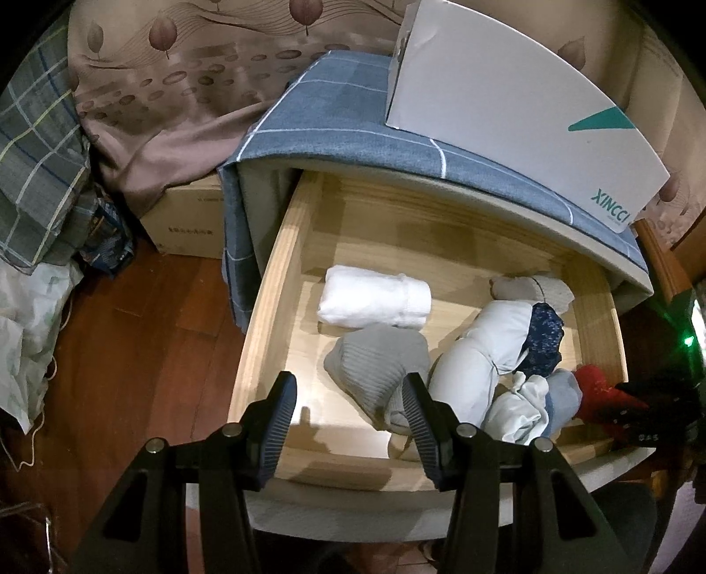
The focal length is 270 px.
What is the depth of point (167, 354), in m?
0.49
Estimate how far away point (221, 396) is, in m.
0.48
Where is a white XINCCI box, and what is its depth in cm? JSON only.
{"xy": [521, 106], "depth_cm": 12.5}
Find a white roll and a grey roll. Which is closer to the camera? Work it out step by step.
White roll: pixel (375, 303), depth ≈ 21.4 cm
Grey roll: pixel (380, 371), depth ≈ 19.2 cm
Compare the depths: 19.2 < 21.4
Closer: grey roll
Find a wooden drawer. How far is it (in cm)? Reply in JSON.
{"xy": [283, 283], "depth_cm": 18.1}
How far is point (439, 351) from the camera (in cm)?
25.3
